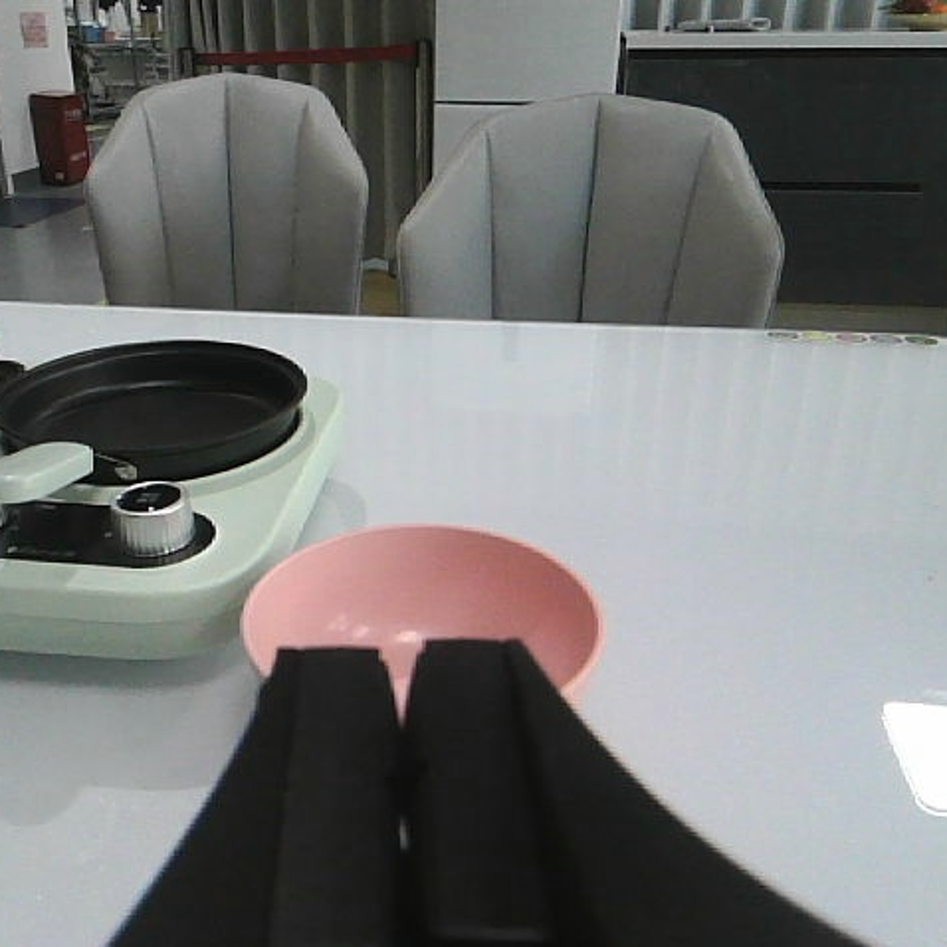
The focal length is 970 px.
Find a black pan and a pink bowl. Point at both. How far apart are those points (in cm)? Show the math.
Black pan: at (167, 407), depth ≈ 56.0 cm
Pink bowl: at (391, 589), depth ≈ 41.2 cm
Gap across the image ≈ 15.2 cm
Depth gap = 56.0 − 41.2 = 14.8 cm
Total distance = √(gap across the image² + depth gap²) = √(15.2² + 14.8²) = 21.2 cm
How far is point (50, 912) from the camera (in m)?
0.313
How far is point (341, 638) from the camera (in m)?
0.396
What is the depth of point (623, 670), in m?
0.421
